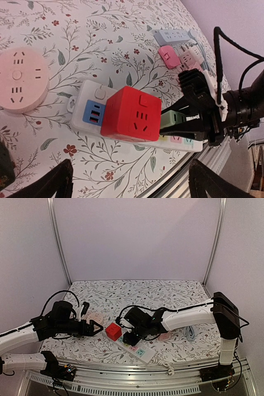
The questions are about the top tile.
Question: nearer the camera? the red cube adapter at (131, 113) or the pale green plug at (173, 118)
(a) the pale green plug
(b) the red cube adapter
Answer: (b) the red cube adapter

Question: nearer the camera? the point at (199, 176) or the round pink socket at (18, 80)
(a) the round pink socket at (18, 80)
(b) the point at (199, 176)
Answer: (b) the point at (199, 176)

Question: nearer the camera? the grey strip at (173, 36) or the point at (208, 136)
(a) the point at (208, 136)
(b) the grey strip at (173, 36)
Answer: (a) the point at (208, 136)

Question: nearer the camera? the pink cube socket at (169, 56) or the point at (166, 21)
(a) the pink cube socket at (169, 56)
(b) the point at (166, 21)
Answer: (a) the pink cube socket at (169, 56)

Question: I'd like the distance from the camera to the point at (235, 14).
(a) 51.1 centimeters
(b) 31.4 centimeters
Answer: (a) 51.1 centimeters

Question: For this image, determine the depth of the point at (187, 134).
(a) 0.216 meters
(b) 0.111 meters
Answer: (a) 0.216 meters

